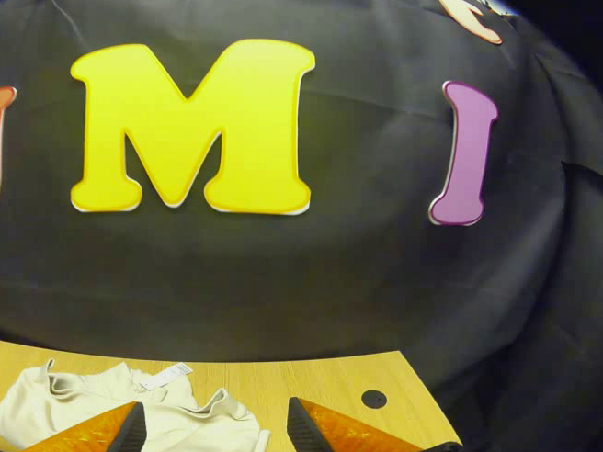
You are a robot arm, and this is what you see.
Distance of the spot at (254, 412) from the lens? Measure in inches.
approx. 16.9 in
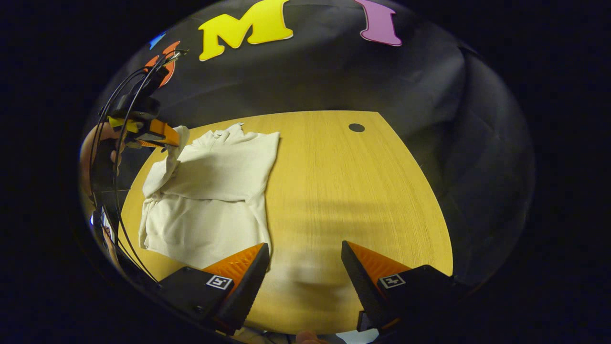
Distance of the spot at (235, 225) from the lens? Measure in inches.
approx. 10.3 in
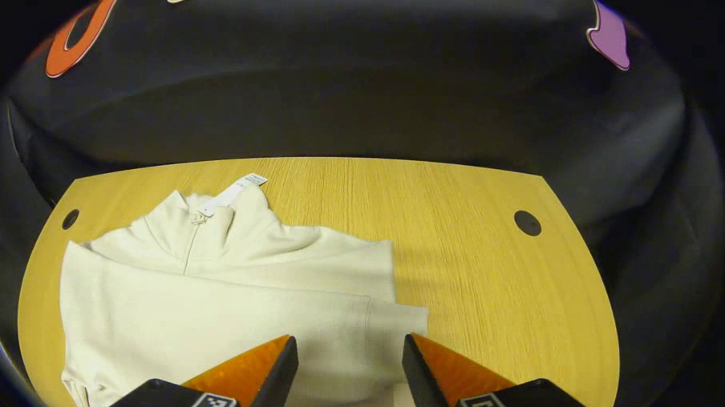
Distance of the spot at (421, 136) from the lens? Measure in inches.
approx. 15.7 in
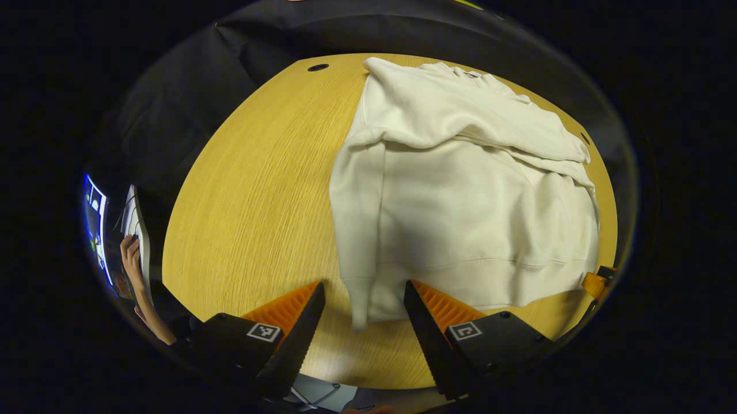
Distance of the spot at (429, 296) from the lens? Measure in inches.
approx. 4.2 in
